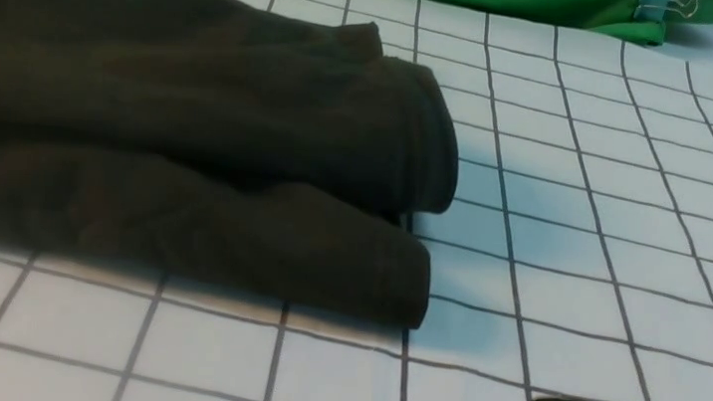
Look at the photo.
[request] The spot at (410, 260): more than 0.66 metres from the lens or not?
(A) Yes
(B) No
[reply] B
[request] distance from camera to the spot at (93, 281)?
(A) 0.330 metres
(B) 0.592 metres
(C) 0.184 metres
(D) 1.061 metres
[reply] A
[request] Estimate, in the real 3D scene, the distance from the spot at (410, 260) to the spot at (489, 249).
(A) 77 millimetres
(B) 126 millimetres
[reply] A
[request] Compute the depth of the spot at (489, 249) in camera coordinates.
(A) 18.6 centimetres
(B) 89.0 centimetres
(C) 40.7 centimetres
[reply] C
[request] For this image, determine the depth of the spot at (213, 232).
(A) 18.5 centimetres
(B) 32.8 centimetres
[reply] B
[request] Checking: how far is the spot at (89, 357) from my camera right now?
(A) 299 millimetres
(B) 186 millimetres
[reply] A
